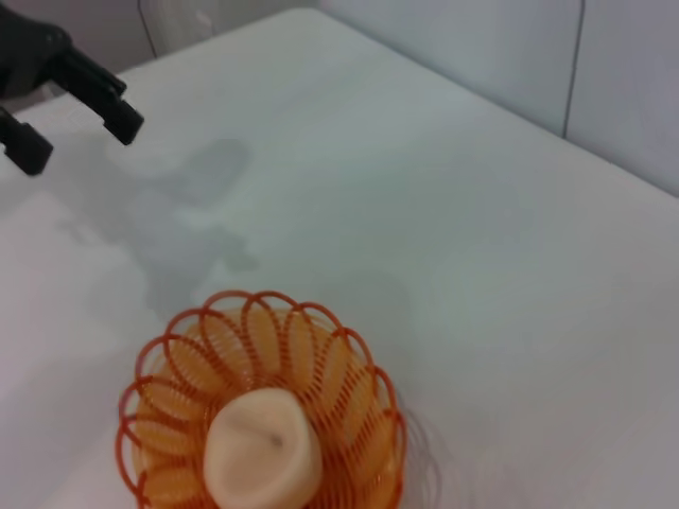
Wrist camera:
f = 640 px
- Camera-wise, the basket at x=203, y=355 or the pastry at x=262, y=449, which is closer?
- the pastry
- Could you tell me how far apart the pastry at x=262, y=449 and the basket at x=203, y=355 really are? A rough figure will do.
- 9 centimetres
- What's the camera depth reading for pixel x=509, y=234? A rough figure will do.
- 48 centimetres
